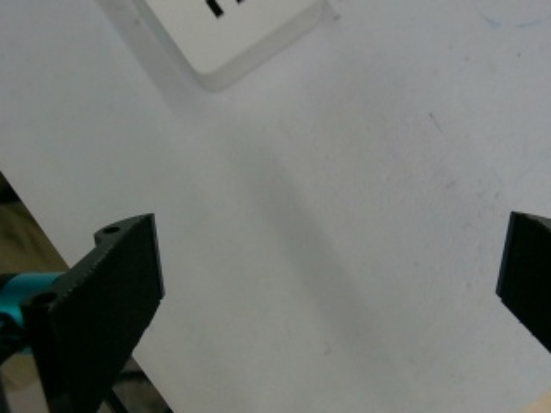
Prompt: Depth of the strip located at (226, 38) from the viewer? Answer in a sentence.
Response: That's 202 mm.

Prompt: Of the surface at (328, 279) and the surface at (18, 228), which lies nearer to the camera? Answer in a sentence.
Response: Pretty sure it's the surface at (328, 279).

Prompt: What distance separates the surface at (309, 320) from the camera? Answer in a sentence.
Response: I'd estimate 229 mm.

